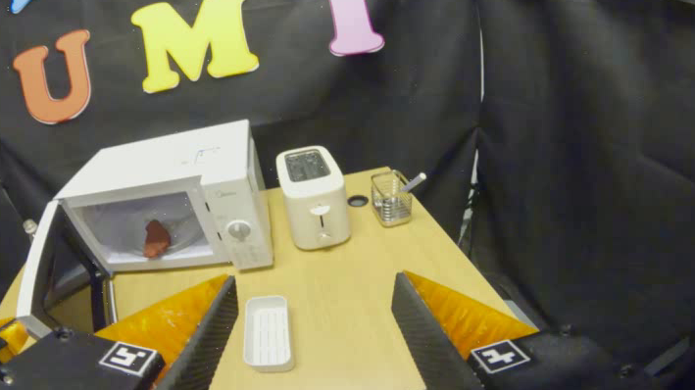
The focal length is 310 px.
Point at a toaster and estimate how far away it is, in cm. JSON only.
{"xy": [314, 195], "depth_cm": 59.9}
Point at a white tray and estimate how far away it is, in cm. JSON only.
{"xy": [268, 332], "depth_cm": 44.9}
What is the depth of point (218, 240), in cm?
59.6
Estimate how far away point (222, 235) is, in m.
0.555
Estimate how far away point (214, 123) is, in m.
0.953
